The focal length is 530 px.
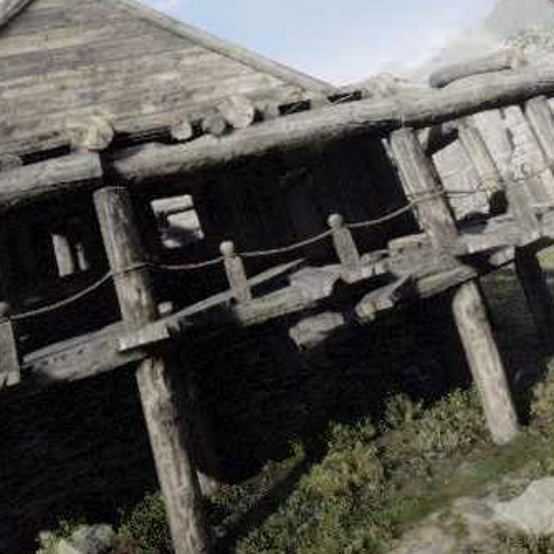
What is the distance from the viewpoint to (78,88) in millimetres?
8991

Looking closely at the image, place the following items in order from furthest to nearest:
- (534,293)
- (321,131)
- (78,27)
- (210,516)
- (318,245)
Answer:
(318,245) > (534,293) > (78,27) > (210,516) > (321,131)

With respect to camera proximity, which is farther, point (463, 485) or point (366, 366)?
point (366, 366)

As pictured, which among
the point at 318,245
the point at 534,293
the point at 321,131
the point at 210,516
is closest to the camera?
the point at 321,131

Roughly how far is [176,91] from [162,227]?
13325mm

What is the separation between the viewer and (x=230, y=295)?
274 inches

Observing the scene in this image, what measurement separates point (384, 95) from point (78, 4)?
18.3 ft

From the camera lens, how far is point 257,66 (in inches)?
369

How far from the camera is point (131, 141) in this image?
869 centimetres

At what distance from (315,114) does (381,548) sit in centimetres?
530

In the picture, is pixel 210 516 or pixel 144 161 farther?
pixel 210 516

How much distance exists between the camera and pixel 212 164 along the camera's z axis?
275 inches

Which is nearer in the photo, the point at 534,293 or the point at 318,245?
the point at 534,293

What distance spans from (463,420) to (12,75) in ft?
30.0

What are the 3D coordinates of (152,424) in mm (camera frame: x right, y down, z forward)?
(-1415, 1657, 6477)

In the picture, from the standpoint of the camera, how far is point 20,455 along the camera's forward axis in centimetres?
829

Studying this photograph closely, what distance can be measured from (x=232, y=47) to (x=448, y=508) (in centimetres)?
795

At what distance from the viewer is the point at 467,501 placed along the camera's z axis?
5.98 m

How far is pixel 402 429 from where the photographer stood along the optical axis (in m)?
8.79

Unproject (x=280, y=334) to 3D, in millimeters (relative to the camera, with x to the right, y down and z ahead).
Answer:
(80, 929, 9171)

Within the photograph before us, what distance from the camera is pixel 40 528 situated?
27.3 feet

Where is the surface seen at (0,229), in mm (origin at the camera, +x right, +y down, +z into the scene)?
(-4296, -807, 8561)

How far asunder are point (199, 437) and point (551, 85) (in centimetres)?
768
